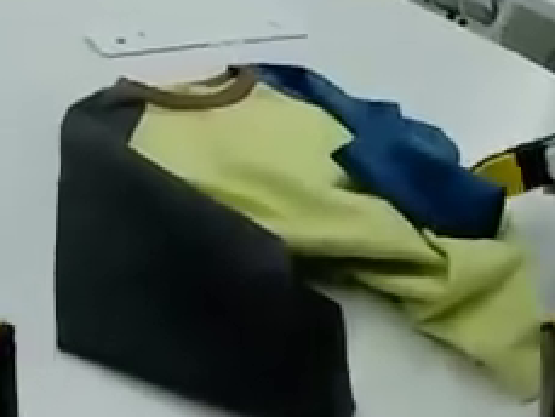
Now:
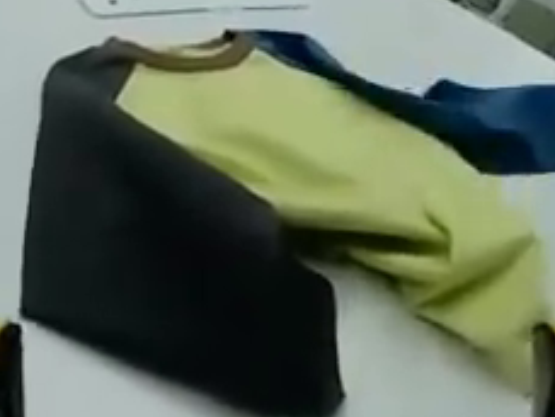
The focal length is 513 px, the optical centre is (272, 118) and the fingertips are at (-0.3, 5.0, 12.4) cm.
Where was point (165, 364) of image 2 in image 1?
[187, 385]
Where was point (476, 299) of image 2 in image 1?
[473, 315]
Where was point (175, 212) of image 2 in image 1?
[192, 249]
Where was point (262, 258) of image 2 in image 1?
[275, 287]
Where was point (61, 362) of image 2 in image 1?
[90, 387]
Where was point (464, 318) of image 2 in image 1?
[464, 333]
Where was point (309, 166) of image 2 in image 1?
[314, 197]
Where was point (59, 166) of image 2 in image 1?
[79, 209]
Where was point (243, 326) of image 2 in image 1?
[259, 349]
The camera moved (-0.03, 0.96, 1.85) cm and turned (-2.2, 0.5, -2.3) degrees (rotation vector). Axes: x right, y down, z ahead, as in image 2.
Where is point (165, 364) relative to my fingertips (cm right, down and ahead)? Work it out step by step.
Match in image 1: (187, 385)
Lens distortion: too large to triangulate
Depth by eye ≈ 18.9 cm
Right of the camera ≈ -4.4 cm
Down from the camera ≈ 10.0 cm
From the fingertips = (right, down, depth) − fingertips = (-4.4, 10.0, 18.9) − (-0.3, 5.0, 12.4) = (-4.1, 5.0, 6.5) cm
Between the fingers? no
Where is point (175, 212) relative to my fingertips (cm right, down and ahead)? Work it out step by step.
Match in image 1: (192, 249)
Lens distortion: too large to triangulate
Depth by eye ≈ 21.5 cm
Right of the camera = (x − centre x) × depth / focal length = (175 − 272) × 21.5 / 513 = -4.1 cm
Down from the camera = (y − centre y) × depth / focal length = (212 − 118) × 21.5 / 513 = 3.9 cm
From the fingertips = (right, down, depth) − fingertips = (-4.1, 3.9, 21.5) − (-0.3, 5.0, 12.4) = (-3.8, -1.1, 9.1) cm
Between the fingers? no
